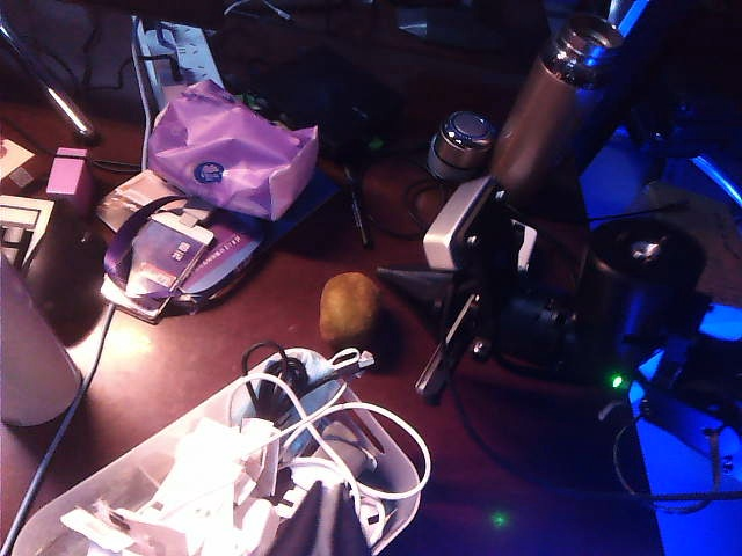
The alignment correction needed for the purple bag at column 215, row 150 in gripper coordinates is 6in to the left and 2in down.
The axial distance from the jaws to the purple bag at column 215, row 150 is 17in.
